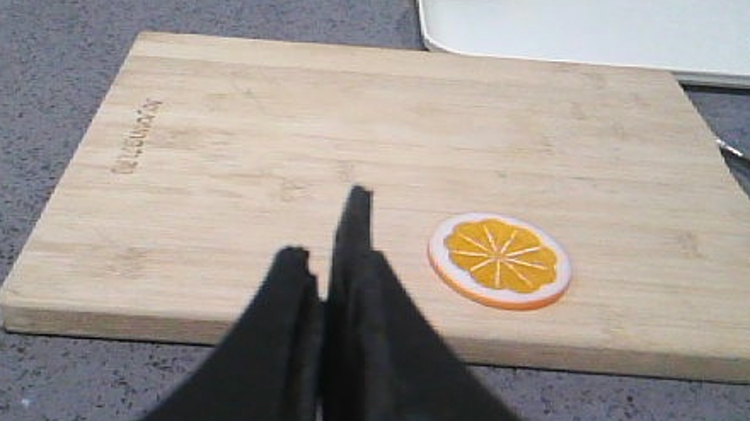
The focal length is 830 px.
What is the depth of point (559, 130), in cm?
44.5
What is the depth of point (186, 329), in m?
0.31
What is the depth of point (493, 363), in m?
0.32
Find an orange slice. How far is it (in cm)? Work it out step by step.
Location: (495, 258)
Edges: (432, 238), (568, 284)
Size in the image = √((568 − 432)² + (284 − 238)²) = 144 px
True size ≈ 5.7 cm
Depth = focal length × true size / size in the image = 830 × 5.7 / 144 = 32.9 cm
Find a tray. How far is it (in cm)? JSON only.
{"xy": [718, 16], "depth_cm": 63.4}
